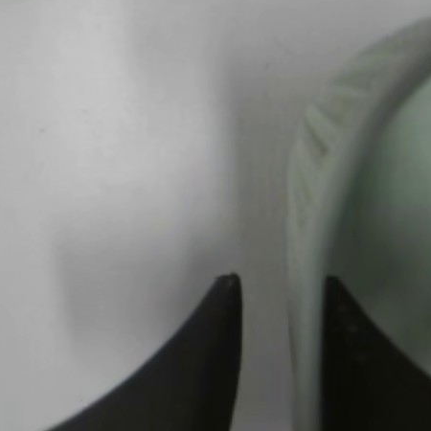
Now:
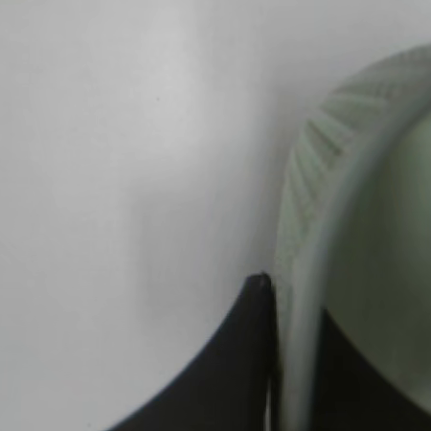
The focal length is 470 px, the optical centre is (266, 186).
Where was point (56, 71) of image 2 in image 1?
out of view
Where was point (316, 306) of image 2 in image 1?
on the gripper
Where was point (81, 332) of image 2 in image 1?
out of view
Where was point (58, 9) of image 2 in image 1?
out of view
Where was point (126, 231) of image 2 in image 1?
out of view
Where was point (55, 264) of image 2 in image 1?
out of view
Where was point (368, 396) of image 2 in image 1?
on the gripper
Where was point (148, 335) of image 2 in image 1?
out of view
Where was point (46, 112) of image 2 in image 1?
out of view
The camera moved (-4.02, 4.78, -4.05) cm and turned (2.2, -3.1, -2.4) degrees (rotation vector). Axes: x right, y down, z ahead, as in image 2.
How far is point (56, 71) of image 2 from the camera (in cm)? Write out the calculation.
Match in image 1: out of view, so can't triangulate
Depth ≈ 18.1 cm
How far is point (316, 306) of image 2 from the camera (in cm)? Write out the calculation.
Match in image 1: it moves with the camera, so can't triangulate
Depth ≈ 10.0 cm
